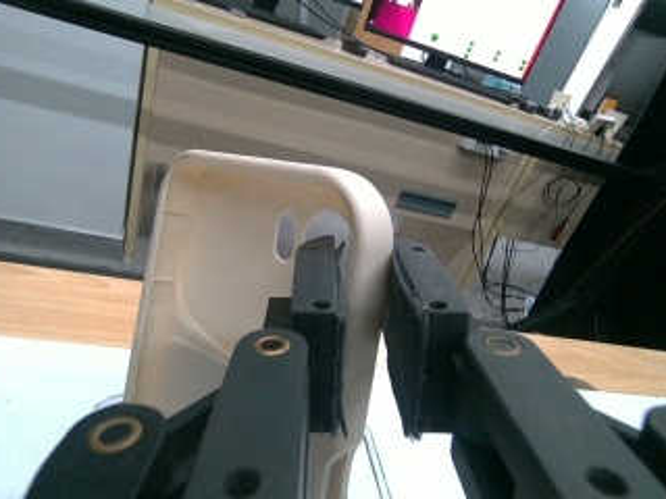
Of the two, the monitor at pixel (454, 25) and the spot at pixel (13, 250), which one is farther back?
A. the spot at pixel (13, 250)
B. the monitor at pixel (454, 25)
B
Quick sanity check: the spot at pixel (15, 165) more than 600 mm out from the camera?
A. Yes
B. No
A
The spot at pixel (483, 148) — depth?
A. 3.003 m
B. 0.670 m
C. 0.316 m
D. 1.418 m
D
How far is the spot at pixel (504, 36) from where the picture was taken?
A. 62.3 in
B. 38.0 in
A
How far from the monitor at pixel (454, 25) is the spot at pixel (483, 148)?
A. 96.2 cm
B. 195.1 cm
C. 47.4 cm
C
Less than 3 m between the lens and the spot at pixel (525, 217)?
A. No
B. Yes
B
